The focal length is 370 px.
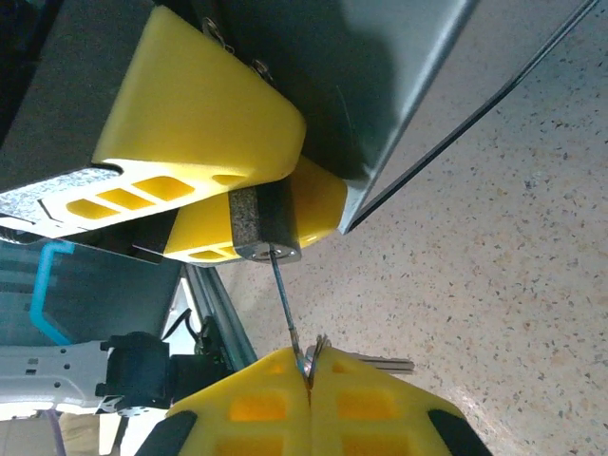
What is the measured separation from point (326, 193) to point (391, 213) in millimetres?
198

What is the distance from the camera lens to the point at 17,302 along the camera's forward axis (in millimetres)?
654

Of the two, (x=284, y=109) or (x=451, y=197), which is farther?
(x=451, y=197)

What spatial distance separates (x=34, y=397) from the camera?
359mm

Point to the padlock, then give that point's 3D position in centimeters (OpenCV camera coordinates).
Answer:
[267,223], at (-0.9, -0.2, 8.8)

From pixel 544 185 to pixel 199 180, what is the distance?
0.20 meters

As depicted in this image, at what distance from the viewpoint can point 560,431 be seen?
0.571 ft

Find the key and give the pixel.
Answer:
(287, 314)

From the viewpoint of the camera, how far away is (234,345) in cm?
48.5

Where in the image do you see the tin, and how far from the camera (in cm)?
(399, 77), 5.8 cm

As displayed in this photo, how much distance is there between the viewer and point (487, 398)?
0.20 m

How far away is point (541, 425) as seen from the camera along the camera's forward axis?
7.12 inches

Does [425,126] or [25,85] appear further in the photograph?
[425,126]

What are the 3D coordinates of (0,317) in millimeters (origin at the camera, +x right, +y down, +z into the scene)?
(-540, 152, 652)

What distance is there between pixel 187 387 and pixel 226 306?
124 millimetres

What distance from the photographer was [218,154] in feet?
0.24

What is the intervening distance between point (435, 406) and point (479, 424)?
0.18 m

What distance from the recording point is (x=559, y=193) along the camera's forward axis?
0.19 meters

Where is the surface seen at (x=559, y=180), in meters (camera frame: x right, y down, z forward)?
(0.134, -0.027, 0.195)

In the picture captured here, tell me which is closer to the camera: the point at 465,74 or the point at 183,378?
the point at 465,74
